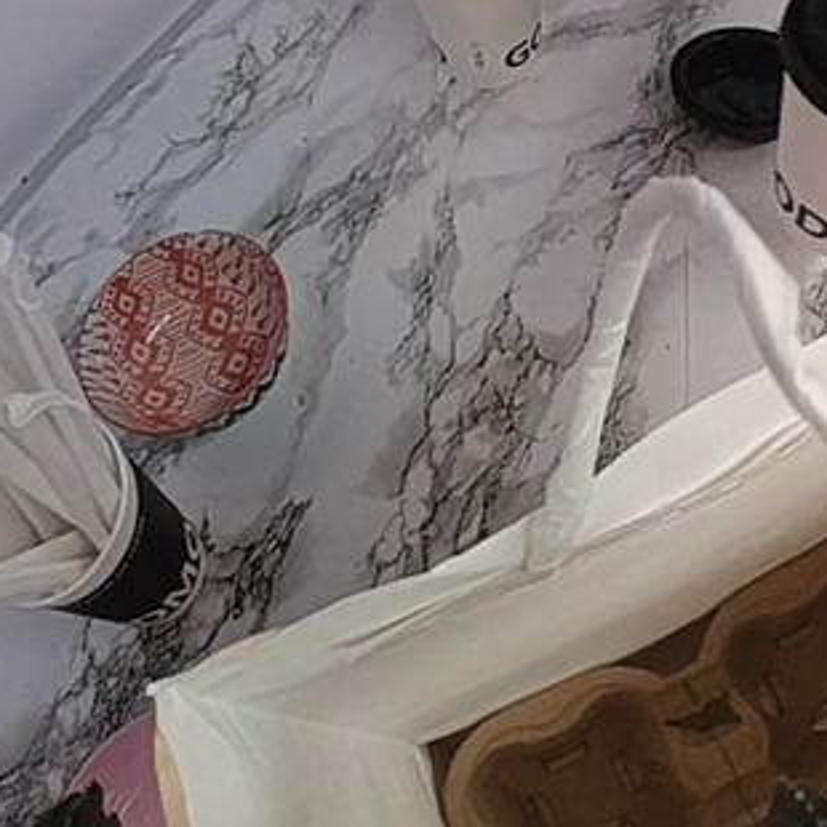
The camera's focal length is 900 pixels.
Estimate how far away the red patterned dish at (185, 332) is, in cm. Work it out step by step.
True size ≈ 10.6 cm
Edges: (182, 236), (182, 433)
Apparent size = 433 - 236 = 197 px
Distance from the camera = focal length · true size / apparent size = 900 · 10.6 / 197 = 48.4 cm
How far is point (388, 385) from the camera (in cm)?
46.6
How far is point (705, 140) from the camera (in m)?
0.495
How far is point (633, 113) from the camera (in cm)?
51.3
